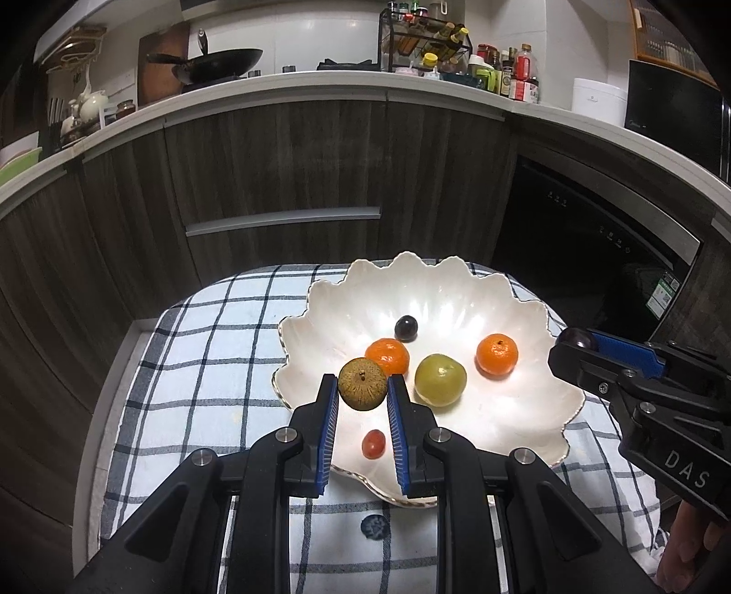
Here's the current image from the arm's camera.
[request] I need to know: is the surface at <383, 476> nearer the camera than the surface at <399, 126> is?
[reply] Yes
[request] Is it the case that the surface at <225, 163> is closer to the camera than the surface at <518, 420>?
[reply] No
[request] how much further back is the surface at <185, 421> compared to the surface at <418, 533>
(in cm) Reply in plain English.
[reply] Estimated 5.6 cm.
[request] The surface at <244, 180> — depth in cm? Reply in plain English.
[reply] Maybe 63.8 cm.
[request] Measure the straight-line distance from the surface at <418, 533> to the surface at <185, 421>. (in cm) Reply in plain English.
[reply] Just about 23.3 cm.
